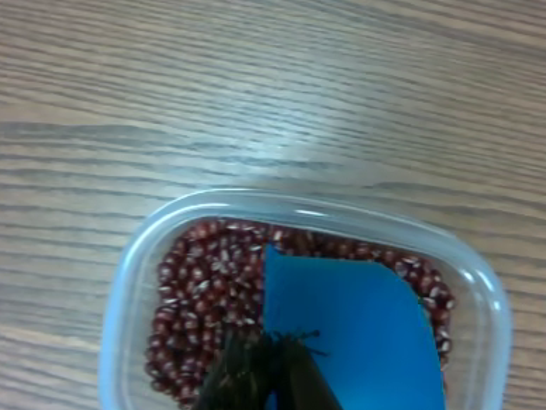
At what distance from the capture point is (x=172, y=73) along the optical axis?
245 millimetres

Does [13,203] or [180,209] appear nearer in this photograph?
[180,209]

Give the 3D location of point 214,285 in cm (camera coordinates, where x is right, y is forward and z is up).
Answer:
(-2.6, 20.2, -3.5)

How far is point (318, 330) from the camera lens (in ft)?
0.382

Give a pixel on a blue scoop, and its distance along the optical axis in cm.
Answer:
(360, 345), 11.6 cm

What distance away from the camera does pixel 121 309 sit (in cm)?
17.6

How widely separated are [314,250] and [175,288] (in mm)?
64

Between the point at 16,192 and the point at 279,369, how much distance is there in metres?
0.220

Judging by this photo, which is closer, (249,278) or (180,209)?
(180,209)

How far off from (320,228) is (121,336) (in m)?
0.088

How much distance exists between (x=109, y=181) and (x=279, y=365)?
7.60 inches

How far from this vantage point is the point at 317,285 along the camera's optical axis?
13.0cm

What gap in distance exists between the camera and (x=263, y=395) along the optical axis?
0.072 meters

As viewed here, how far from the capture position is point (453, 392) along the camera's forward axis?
19.6 centimetres

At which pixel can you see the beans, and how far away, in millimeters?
(196, 297), 203 millimeters

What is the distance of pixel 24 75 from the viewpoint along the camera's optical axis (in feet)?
0.801

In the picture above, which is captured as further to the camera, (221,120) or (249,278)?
(221,120)

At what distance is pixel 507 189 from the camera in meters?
0.248

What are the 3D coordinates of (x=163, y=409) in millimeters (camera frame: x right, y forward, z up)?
(-49, 207, -92)

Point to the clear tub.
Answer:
(121, 331)
